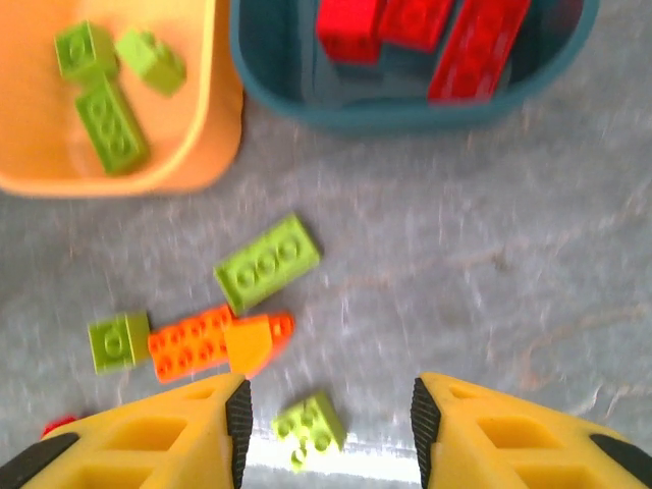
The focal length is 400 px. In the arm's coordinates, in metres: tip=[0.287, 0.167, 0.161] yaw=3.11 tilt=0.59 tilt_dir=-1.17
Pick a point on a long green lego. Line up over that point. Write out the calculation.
Long green lego: pixel (283, 254)
Spot straight below the gripper: (399, 319)
Offset right in the image ≈ -0.068 m
Offset up in the image ≈ 0.039 m
Image right, in the arm's axes = (cos(yaw), sin(yaw)) = (cos(3.11), sin(3.11)) = (-1.000, 0.032)
Image up, in the arm's axes = (-sin(yaw), cos(yaw)) = (-0.032, -1.000)
Move = offset right · image right + offset up · image up = -0.068 · (-1.000, 0.032) + 0.039 · (-0.032, -1.000) = (0.067, -0.041) m
Goal = tip + move = (0.287, 0.167) + (0.067, -0.041) = (0.354, 0.126) m
Distance to move = √(0.067² + (-0.041)²) = 0.079 m
Already lined up (within 0.02 m)? 0.079 ≥ 0.02, so no
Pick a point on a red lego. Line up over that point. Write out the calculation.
Red lego: pixel (476, 53)
Spot straight below the gripper: (399, 319)
Offset right in the image ≈ 0.047 m
Offset up in the image ≈ 0.143 m
Image right, in the arm's axes = (cos(yaw), sin(yaw)) = (cos(3.11), sin(3.11)) = (-1.000, 0.032)
Image up, in the arm's axes = (-sin(yaw), cos(yaw)) = (-0.032, -1.000)
Move = offset right · image right + offset up · image up = 0.047 · (-1.000, 0.032) + 0.143 · (-0.032, -1.000) = (-0.052, -0.141) m
Goal = tip + move = (0.287, 0.167) + (-0.052, -0.141) = (0.235, 0.026) m
Distance to move = √((-0.052)² + (-0.141)²) = 0.150 m
Already lined up (within 0.02 m)? 0.150 ≥ 0.02, so no
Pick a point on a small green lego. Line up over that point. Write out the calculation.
Small green lego: pixel (118, 338)
Spot straight below the gripper: (399, 319)
Offset right in the image ≈ -0.179 m
Offset up in the image ≈ -0.016 m
Image right, in the arm's axes = (cos(yaw), sin(yaw)) = (cos(3.11), sin(3.11)) = (-1.000, 0.032)
Image up, in the arm's axes = (-sin(yaw), cos(yaw)) = (-0.032, -1.000)
Move = offset right · image right + offset up · image up = -0.179 · (-1.000, 0.032) + (-0.016) · (-0.032, -1.000) = (0.180, 0.010) m
Goal = tip + move = (0.287, 0.167) + (0.180, 0.010) = (0.467, 0.177) m
Distance to move = √(0.180² + 0.010²) = 0.180 m
Already lined up (within 0.02 m)? 0.180 ≥ 0.02, so no
